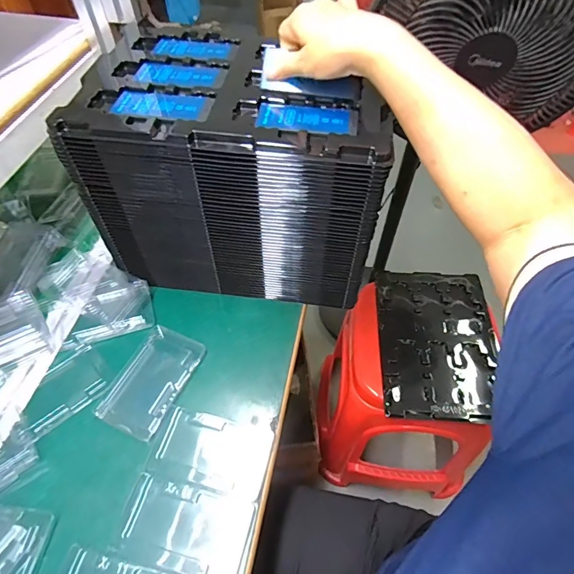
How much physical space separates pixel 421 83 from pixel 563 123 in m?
2.245

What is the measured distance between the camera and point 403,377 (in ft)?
2.529

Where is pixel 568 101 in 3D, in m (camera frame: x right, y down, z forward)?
(0.425, -0.281, 0.611)

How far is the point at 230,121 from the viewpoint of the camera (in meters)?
0.393

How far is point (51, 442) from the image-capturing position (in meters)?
0.452

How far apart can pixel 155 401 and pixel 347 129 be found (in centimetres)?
36.7

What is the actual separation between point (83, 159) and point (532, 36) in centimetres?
58.7

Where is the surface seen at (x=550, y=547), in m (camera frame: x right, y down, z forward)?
(0.124, 0.123, 0.191)

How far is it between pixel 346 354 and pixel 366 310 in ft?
0.351

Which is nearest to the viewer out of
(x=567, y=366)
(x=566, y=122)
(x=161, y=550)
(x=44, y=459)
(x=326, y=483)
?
(x=567, y=366)

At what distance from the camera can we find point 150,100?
423 mm

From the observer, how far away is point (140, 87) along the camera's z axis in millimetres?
433

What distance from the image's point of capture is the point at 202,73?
1.482ft

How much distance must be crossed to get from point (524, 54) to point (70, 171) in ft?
1.990

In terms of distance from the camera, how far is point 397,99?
13.94 inches

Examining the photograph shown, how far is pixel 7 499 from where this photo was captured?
415 millimetres

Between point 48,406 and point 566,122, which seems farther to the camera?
point 566,122

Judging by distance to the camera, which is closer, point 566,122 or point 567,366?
point 567,366

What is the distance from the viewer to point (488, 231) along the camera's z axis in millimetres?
349

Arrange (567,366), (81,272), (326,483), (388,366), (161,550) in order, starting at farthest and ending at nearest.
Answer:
1. (326,483)
2. (388,366)
3. (81,272)
4. (161,550)
5. (567,366)

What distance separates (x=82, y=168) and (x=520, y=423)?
1.488 ft

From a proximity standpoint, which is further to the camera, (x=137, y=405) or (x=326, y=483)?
(x=326, y=483)

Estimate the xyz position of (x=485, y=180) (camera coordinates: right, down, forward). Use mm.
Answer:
(163, -87, 333)
